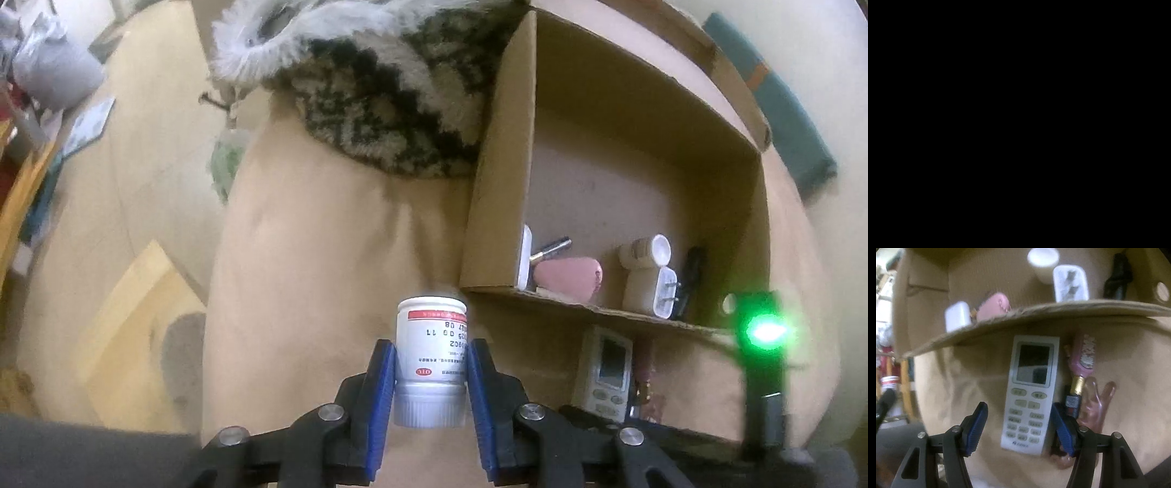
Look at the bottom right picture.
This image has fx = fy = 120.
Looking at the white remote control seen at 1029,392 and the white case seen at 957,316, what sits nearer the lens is the white remote control.
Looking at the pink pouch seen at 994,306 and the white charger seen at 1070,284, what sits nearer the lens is the white charger.
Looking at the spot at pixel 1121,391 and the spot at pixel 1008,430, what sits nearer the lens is the spot at pixel 1121,391.
